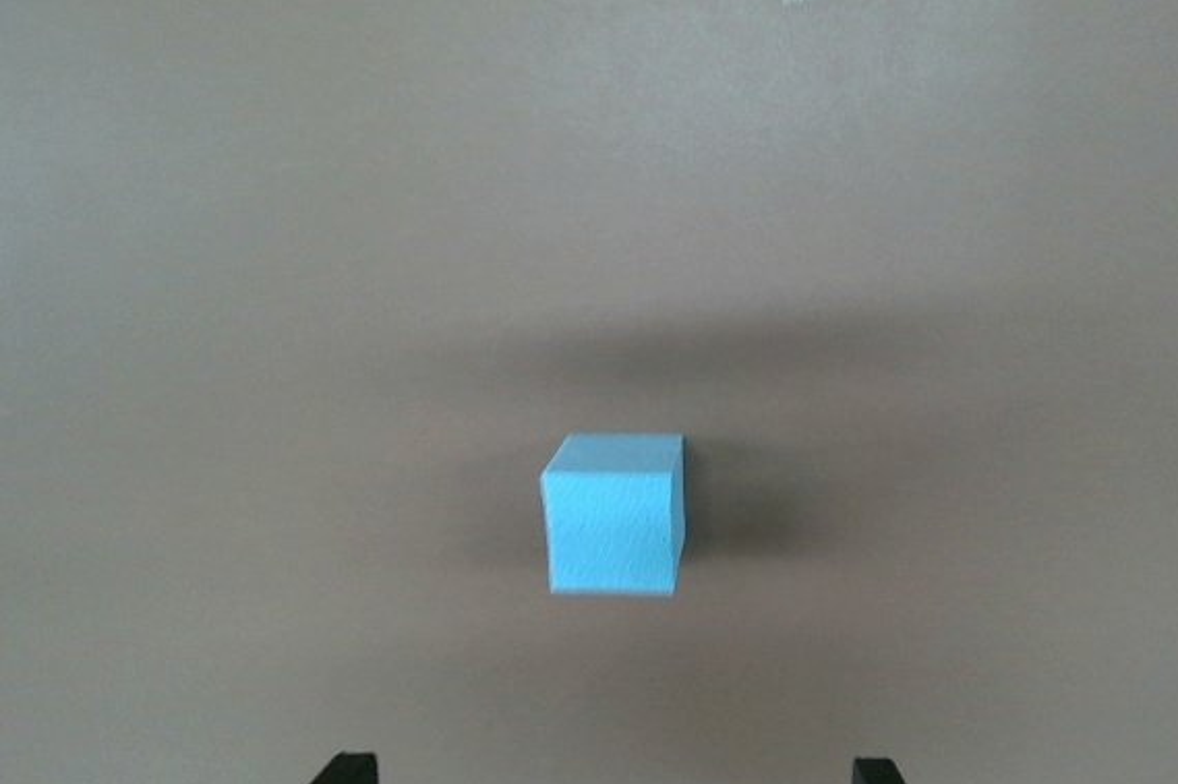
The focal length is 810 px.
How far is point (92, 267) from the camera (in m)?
0.404
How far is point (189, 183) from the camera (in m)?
0.385
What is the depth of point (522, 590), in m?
0.453
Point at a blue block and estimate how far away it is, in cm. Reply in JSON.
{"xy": [613, 491], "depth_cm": 36.5}
